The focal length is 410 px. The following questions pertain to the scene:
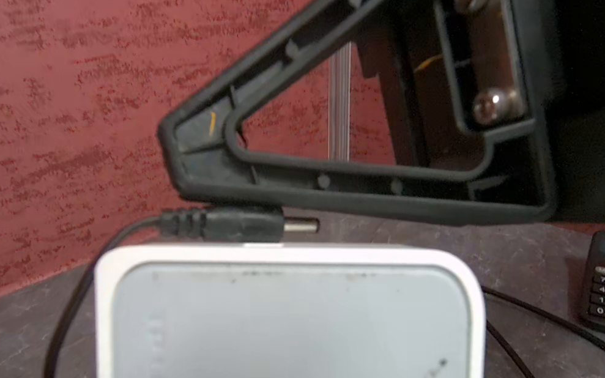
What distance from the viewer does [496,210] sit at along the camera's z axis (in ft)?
0.28

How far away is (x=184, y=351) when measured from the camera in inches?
2.74

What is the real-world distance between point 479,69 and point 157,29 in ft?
1.95

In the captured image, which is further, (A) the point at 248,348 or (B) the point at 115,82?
(B) the point at 115,82

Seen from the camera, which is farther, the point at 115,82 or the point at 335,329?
the point at 115,82

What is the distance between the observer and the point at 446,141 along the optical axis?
3.76 inches

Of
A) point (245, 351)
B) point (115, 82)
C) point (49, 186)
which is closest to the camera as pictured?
point (245, 351)

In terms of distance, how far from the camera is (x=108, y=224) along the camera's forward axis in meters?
0.60

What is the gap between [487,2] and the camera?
0.09m

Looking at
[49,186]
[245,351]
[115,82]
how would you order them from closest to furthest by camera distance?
1. [245,351]
2. [49,186]
3. [115,82]

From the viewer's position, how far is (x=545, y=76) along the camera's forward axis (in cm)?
8.3

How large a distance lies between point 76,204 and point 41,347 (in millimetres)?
216

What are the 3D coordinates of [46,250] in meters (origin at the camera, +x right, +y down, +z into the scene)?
(-0.348, 0.079, 0.542)

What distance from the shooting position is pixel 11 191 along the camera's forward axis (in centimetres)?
50.2

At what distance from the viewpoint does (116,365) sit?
0.07m

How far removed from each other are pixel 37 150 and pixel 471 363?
1.901ft

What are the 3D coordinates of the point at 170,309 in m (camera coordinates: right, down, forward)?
(-0.023, 0.020, 0.070)

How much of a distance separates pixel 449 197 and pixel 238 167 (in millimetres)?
45

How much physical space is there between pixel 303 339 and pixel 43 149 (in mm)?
561

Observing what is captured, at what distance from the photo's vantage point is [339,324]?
71 mm

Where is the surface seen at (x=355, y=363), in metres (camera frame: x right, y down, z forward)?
(0.009, 0.029, 0.071)

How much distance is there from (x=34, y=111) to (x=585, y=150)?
57.6 cm
